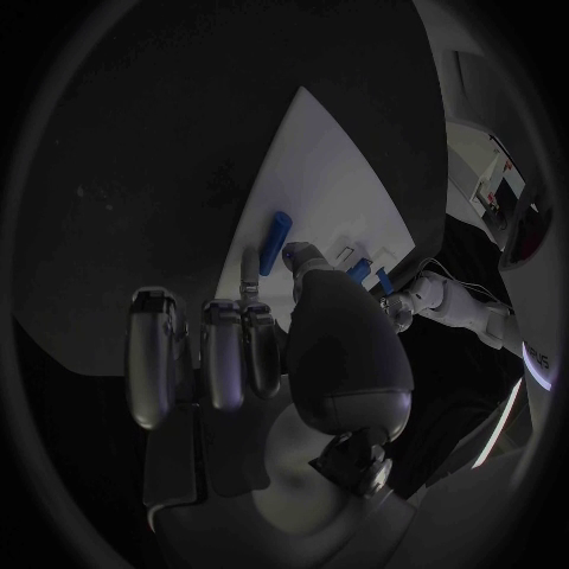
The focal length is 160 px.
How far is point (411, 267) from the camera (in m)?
0.469
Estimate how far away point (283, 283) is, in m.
0.203
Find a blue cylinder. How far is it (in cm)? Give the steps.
Pixel: (281, 224)
Opposite edges: (263, 275), (285, 213)
Size in the image = sqrt((285 - 263)^2 + (275 - 213)^2) = 66 px
Real size ≈ 5.2 cm
Distance from the camera = focal length * real size / size in the image = 160 * 5.2 / 66 = 12.6 cm
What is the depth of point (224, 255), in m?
0.146
